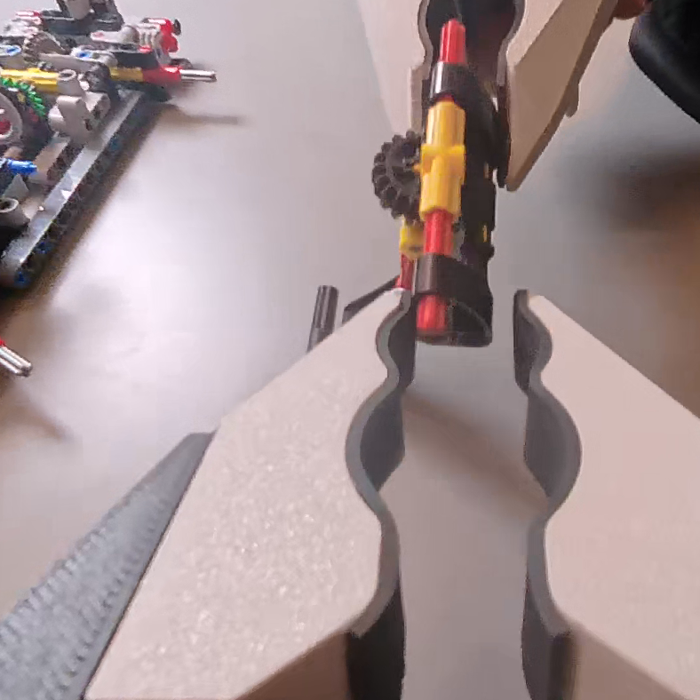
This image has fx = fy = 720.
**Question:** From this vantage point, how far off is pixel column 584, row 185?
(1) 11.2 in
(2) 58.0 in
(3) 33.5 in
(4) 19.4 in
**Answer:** 1

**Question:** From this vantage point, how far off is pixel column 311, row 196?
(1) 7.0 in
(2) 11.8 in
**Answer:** 2

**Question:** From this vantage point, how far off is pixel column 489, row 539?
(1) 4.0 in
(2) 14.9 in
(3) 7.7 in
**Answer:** 3

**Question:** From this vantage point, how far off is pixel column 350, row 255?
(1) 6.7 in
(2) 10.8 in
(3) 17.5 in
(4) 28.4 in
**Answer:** 2

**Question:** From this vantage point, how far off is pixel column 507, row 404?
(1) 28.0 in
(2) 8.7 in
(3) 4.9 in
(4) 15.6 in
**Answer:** 2

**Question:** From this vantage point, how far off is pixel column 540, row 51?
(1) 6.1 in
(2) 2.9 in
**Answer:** 1

